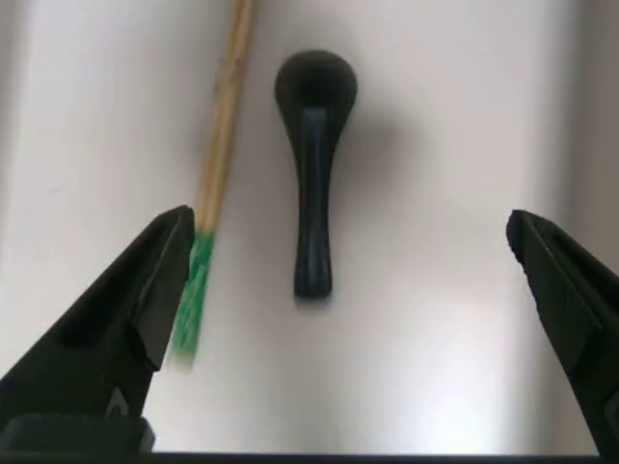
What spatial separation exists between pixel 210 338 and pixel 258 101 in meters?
0.145

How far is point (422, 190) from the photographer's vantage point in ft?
0.844

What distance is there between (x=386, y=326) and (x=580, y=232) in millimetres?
123

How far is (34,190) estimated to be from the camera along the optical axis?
247mm

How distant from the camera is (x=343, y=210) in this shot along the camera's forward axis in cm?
25.7

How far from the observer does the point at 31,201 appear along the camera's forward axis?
247 millimetres

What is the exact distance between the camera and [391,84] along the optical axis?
0.820 feet

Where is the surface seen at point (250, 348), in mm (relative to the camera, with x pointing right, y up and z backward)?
(-36, -72, -257)

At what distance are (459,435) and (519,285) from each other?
3.95 inches

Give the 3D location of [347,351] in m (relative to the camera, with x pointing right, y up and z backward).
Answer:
(0.024, -0.074, -0.258)

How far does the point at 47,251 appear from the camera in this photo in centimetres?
24.8

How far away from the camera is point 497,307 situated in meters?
0.258

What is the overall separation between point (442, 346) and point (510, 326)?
44 mm

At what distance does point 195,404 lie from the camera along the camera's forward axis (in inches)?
10.07

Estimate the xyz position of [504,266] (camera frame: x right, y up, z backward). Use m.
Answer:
(0.123, -0.022, -0.258)

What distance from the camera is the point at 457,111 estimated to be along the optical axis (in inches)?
9.97

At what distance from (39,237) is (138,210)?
58mm

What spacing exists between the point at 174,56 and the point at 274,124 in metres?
0.071
